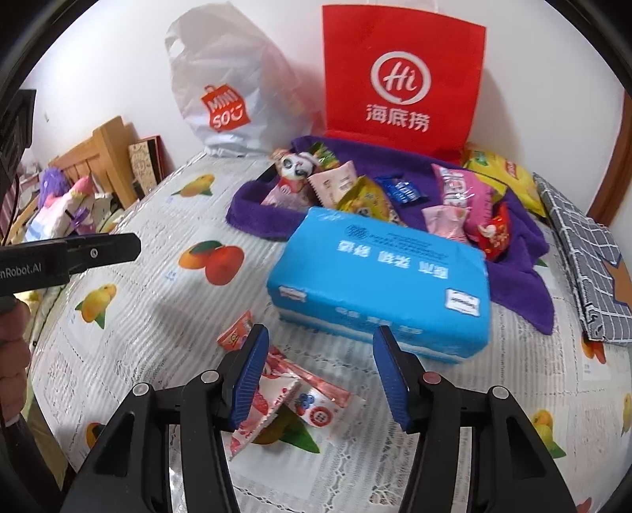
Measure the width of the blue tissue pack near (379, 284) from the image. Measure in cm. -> 9.1 centimeters.
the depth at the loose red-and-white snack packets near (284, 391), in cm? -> 13.2 centimeters.
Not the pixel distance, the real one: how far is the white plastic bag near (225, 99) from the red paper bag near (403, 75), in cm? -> 28.3 centimeters.
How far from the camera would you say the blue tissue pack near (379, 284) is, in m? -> 0.150 meters.
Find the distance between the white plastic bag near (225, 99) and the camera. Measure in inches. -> 12.3 inches.
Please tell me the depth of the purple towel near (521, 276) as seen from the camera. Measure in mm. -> 174 millimeters.
